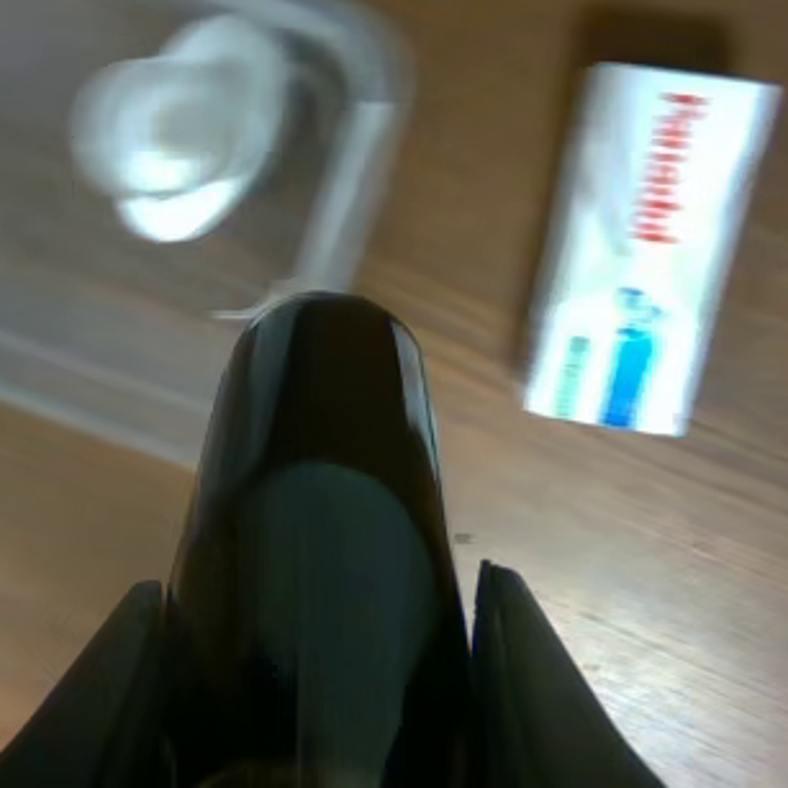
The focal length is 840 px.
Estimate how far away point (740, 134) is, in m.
0.26
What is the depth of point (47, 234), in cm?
33.6
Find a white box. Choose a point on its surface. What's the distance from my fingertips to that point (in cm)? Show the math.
Where the fingertips would meet: at (273, 628), depth ≈ 9.5 cm
White box: at (668, 145), depth ≈ 26.5 cm
Ahead = object depth - fingertip depth = 26.5 - 9.5 = 17.0 cm
Right of the fingertips ≈ 12.6 cm
Down from the fingertips ≈ -9.2 cm
Total distance = √(ahead² + right² + down²) = √(17.0² + 12.6² + (-9.2)²) = 23.1 cm
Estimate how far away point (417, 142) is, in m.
0.30
